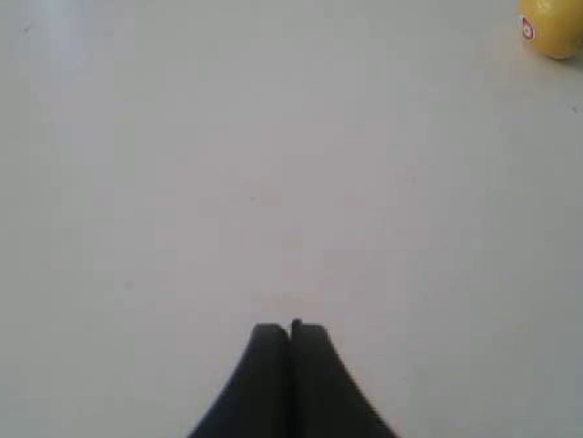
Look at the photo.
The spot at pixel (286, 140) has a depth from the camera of 38.1 centimetres.
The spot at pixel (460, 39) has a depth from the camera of 45.1 centimetres.
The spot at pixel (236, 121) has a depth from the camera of 39.2 centimetres.
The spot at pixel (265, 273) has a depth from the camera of 31.5 centimetres.
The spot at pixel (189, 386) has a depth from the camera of 27.2 centimetres.
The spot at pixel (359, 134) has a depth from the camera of 38.4 centimetres.
